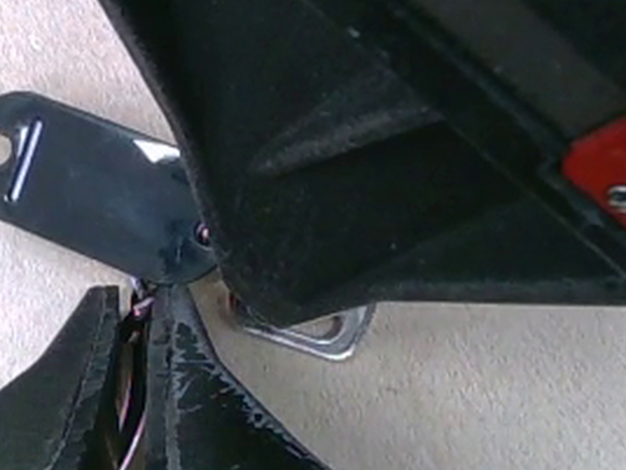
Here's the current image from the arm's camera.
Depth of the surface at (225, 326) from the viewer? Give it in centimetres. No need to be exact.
15 centimetres from the camera.
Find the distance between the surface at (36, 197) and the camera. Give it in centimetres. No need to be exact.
Somewhere near 14 centimetres.
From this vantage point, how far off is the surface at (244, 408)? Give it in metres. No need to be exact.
Approximately 0.10 metres.
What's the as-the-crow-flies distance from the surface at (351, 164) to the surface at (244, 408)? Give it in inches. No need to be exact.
Roughly 1 inch in a straight line.
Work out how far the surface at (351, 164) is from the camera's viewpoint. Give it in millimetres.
Looks like 104 millimetres.
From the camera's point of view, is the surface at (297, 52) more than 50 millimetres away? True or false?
True
